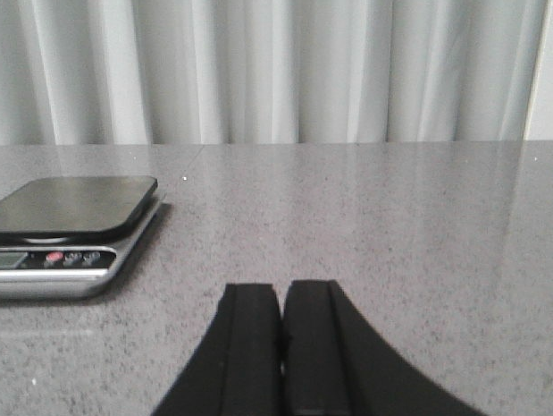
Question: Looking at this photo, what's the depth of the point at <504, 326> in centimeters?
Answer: 29.3 cm

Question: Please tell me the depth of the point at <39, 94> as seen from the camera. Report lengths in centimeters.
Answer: 77.8 cm

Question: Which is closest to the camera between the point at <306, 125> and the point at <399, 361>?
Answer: The point at <399, 361>

